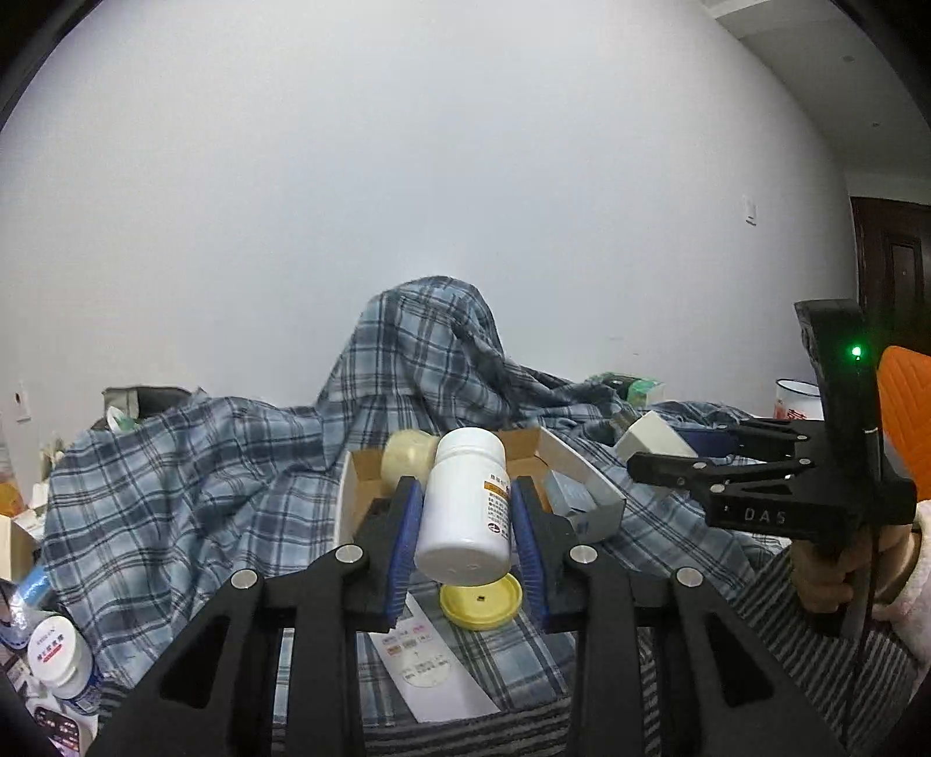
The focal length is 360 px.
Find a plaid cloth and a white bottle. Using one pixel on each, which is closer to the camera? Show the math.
Plaid cloth: pixel (218, 487), depth ≈ 29.7 cm
White bottle: pixel (464, 543), depth ≈ 9.7 cm
Comparison: 9.7 < 29.7
Closer: white bottle
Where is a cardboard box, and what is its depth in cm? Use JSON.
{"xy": [531, 450], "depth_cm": 44.6}
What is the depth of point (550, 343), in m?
0.672
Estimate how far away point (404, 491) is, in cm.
10.9
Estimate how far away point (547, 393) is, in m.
0.494
